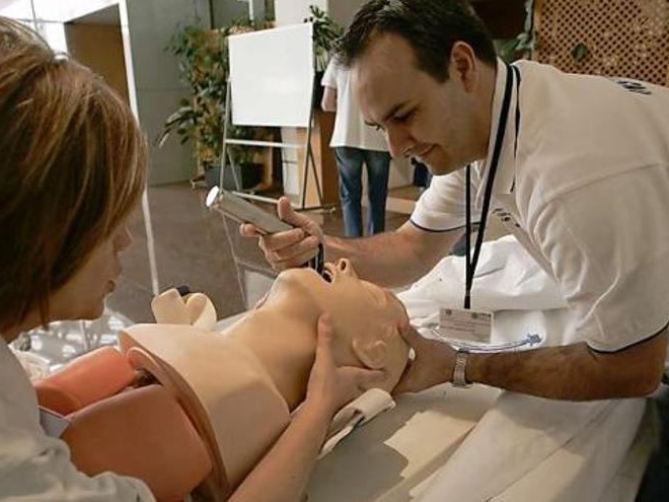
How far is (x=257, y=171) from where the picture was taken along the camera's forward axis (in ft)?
18.9

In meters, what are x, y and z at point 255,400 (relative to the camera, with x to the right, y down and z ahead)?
(-0.10, 0.18, 0.74)

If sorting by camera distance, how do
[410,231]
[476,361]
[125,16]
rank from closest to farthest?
[476,361], [410,231], [125,16]

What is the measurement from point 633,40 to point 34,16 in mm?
6362

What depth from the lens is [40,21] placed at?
694 cm

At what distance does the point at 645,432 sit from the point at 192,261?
2579mm

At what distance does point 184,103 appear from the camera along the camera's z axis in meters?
6.04

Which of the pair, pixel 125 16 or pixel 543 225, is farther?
pixel 125 16

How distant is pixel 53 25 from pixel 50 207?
25.4ft

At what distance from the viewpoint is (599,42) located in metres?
3.27

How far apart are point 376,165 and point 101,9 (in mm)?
4508

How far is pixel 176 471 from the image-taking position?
0.65 metres

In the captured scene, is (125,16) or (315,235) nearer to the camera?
(315,235)

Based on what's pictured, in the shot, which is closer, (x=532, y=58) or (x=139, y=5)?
(x=532, y=58)

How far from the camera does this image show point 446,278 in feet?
4.84

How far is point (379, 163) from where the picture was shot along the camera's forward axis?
3.38 meters

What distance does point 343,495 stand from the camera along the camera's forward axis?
798mm

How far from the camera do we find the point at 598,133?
836 millimetres

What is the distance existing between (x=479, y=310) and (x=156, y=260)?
2436mm

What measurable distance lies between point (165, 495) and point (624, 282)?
0.63m

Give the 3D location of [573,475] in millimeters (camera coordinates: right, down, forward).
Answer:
(340, 319, 850)

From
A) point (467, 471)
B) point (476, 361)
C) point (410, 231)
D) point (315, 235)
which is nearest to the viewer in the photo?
point (467, 471)

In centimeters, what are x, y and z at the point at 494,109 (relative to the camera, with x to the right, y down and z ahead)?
(26, -23, 96)
